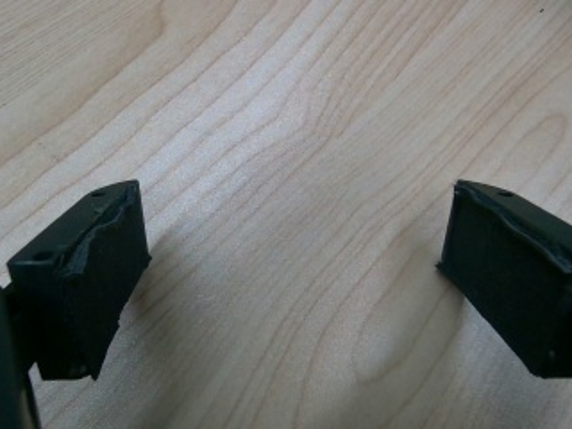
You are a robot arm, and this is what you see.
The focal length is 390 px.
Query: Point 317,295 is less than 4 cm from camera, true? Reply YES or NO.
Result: NO
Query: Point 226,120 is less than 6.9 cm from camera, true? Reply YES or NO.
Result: NO
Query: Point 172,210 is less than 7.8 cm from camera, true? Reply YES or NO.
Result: NO
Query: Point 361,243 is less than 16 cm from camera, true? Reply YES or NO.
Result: YES
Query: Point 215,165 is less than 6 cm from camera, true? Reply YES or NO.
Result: NO
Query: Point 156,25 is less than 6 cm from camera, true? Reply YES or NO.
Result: NO
